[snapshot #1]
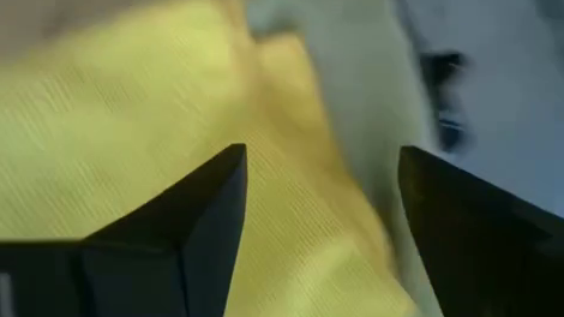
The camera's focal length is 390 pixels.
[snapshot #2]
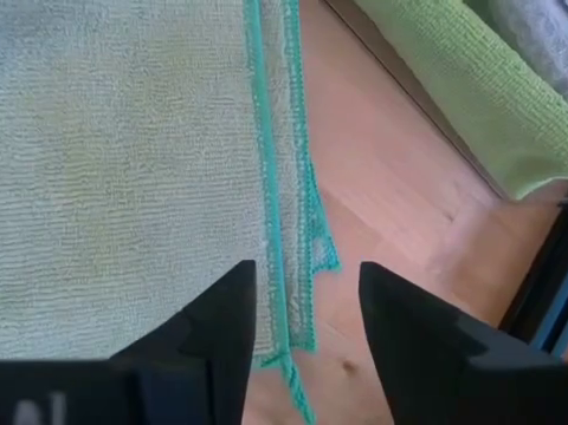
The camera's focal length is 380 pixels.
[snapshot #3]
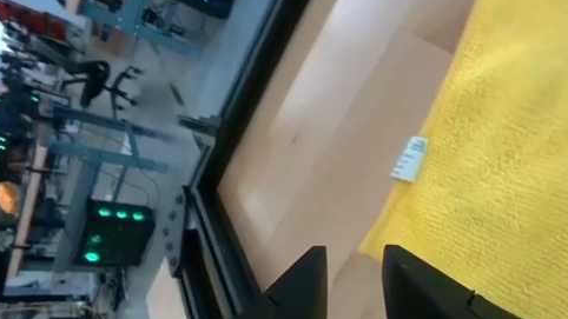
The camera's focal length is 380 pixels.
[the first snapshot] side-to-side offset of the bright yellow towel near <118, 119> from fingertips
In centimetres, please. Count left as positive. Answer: 8.0
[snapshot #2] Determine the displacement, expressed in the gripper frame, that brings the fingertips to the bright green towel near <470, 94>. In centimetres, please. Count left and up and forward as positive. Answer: (-7.2, 4.5, 7.9)
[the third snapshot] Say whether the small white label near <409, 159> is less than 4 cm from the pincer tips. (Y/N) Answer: N
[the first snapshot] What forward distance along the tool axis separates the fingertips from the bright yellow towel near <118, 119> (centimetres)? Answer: 5.3
